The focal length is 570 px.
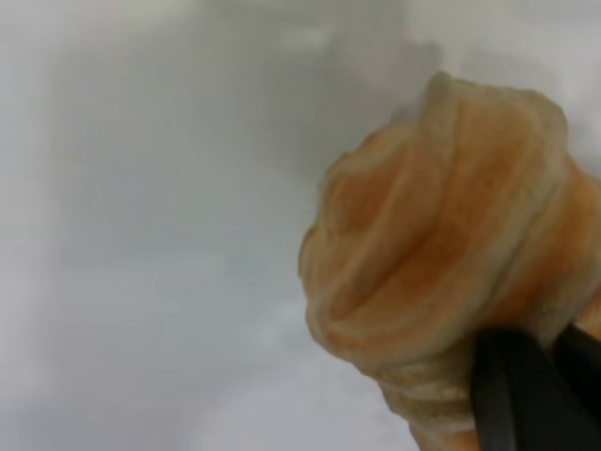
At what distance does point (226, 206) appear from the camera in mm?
138

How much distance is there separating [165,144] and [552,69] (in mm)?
93

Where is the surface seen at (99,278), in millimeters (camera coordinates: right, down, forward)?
(-50, 11, 140)

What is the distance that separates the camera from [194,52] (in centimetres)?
12.3

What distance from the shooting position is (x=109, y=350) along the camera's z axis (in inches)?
5.82

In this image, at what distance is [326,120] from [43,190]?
0.065 meters

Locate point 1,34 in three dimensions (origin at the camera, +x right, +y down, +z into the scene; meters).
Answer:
(-0.061, -0.040, 0.116)

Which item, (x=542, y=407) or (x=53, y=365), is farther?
(x=53, y=365)

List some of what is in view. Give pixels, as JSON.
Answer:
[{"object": "long bread", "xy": [451, 272]}]

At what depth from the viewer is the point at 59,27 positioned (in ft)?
0.386

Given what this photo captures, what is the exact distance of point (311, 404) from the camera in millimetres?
165

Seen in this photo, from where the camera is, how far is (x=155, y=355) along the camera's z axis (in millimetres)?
151

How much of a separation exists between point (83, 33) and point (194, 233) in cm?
4.9

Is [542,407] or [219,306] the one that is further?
[219,306]

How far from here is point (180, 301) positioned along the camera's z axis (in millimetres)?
145

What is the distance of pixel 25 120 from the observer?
4.83 inches

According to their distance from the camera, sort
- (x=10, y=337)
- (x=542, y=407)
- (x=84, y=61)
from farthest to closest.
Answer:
(x=10, y=337) → (x=84, y=61) → (x=542, y=407)

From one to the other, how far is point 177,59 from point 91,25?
0.018 m
